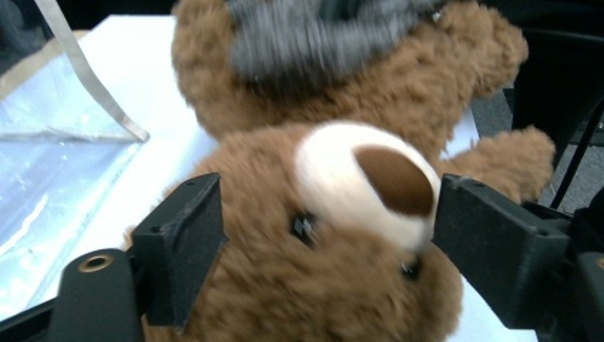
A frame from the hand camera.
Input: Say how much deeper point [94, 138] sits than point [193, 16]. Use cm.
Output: 11.4
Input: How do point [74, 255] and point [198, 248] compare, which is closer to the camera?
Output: point [198, 248]
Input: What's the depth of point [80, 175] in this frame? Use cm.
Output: 26.1
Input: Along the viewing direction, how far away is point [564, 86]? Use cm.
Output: 32.8
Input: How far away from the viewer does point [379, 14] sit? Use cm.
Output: 15.7
